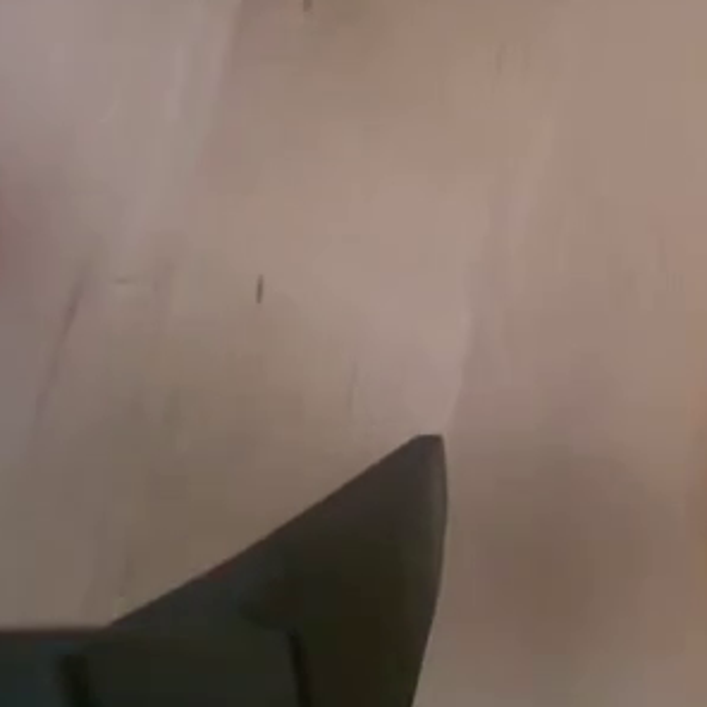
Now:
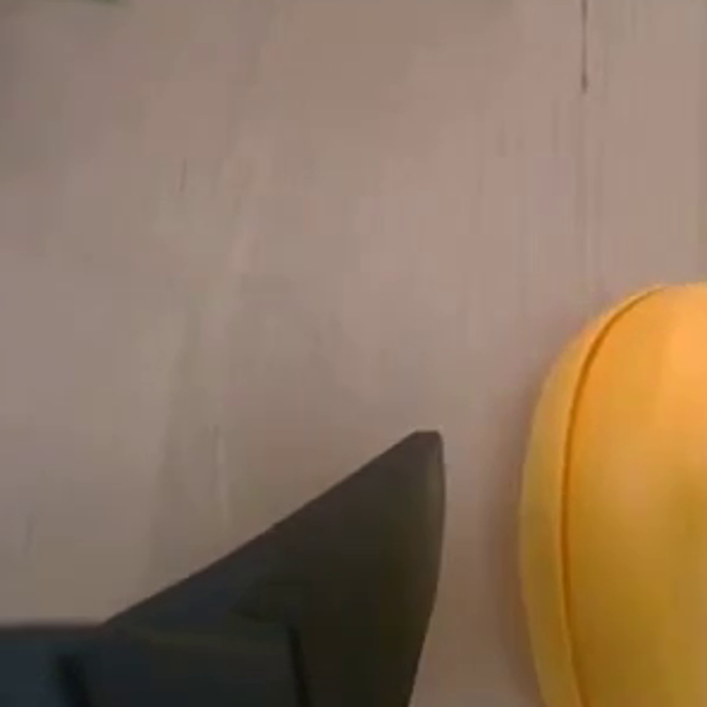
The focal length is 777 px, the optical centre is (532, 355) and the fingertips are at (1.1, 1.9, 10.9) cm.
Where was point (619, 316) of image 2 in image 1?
out of view
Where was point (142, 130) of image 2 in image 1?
[463, 6]
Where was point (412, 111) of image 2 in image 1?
[697, 27]
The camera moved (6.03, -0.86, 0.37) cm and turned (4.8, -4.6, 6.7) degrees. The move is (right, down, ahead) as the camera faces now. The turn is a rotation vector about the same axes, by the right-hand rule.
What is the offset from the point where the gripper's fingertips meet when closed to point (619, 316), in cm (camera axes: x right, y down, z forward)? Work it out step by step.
In image 1: out of view, so can't triangulate
Depth ~ 14.0 cm
Right of the camera = (x - centre x) * depth / focal length = (619 - 532) * 14.0 / 777 = 1.6 cm
Down from the camera = (y - centre y) * depth / focal length = (316 - 355) * 14.0 / 777 = -0.7 cm
From the fingertips = (right, down, depth) - fingertips = (1.6, -0.7, 14.0) - (1.1, 1.9, 10.9) = (0.5, -2.6, 3.1) cm
Between the fingers? no
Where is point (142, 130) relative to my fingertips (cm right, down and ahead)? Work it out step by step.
In image 1: (463, 6)
Lens distortion: small
With the camera's turn undone = (463, 6) rotated by (-4.8, 4.6, -6.7) degrees = (492, 90)
Disparity in x = 492 - 142 = 350 px
Pixels from centre = 492 - 532 = -40 px
Depth = (focal length * move right - pixels from centre * move ahead) / disparity = (777 * 6.03 - (-40) * 0.37) / 350 = (4685.31 - (-14.8)) / 350 = 4700.11 / 350 = 13.4 cm
Right of the camera = (x - centre x) * depth / focal length = (142 - 532) * 13.4 / 777 = -6.7 cm
Down from the camera = (y - centre y) * depth / focal length = (130 - 355) * 13.4 / 777 = -3.9 cm
From the fingertips = (right, down, depth) - fingertips = (-6.7, -3.9, 13.4) - (1.1, 1.9, 10.9) = (-7.8, -5.8, 2.5) cm
Between the fingers? no
